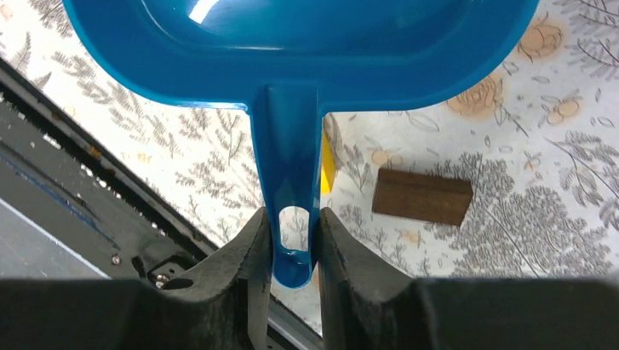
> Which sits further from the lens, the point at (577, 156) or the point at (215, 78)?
The point at (577, 156).
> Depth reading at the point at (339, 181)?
10.4 inches.
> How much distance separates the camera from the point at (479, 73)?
3.6 inches.
